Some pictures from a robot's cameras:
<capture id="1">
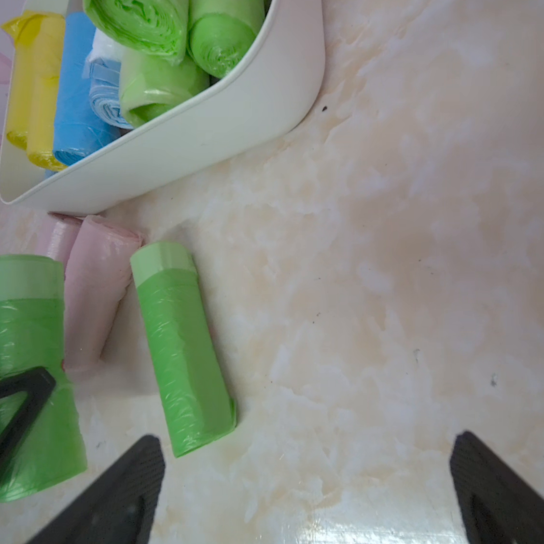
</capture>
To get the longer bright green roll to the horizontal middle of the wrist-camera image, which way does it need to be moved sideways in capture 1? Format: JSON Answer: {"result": "right"}
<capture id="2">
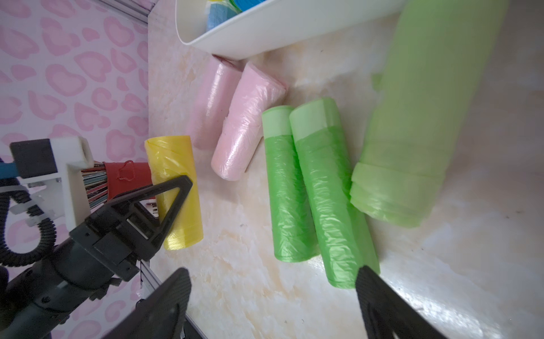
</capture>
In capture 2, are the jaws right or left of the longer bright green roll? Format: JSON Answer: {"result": "left"}
